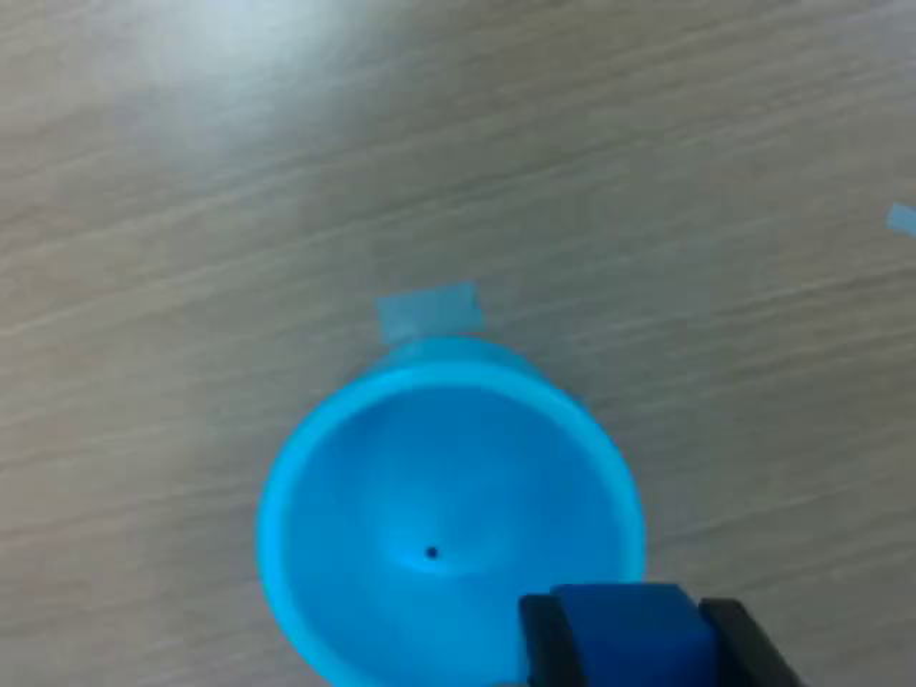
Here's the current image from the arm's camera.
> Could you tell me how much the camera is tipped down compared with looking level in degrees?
roughly 78°
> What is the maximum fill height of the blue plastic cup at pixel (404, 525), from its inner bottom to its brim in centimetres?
roughly 7.0 centimeters
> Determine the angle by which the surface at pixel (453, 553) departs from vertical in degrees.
roughly 70°
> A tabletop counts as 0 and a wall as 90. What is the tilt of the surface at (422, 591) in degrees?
roughly 86°
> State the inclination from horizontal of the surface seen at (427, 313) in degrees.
roughly 1°
